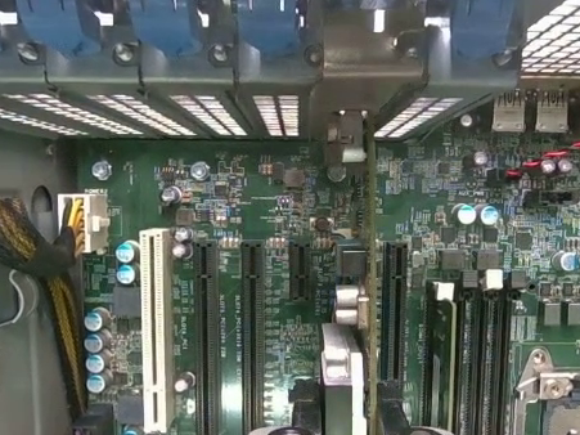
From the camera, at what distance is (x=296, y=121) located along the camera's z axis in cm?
17.0

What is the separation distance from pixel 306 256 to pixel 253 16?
130mm

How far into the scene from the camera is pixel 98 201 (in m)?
0.211

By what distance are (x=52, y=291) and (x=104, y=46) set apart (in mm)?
126

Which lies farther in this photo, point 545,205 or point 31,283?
point 545,205

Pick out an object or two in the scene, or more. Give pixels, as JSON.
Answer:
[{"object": "silvery bracket", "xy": [346, 134]}]

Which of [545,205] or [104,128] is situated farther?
[545,205]

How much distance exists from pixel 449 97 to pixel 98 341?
175mm

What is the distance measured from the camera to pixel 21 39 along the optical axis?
0.361ft

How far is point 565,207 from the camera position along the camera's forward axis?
21.9 centimetres

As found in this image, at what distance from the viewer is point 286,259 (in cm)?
22.2

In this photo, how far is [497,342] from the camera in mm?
219

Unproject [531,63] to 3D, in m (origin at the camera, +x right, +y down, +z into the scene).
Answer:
(0.082, -0.052, 0.169)

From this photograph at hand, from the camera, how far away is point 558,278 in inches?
8.65

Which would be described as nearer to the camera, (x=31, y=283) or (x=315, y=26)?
(x=315, y=26)

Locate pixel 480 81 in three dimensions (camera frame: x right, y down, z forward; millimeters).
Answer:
(42, -30, 111)

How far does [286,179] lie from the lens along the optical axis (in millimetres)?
220

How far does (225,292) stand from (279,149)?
0.218ft
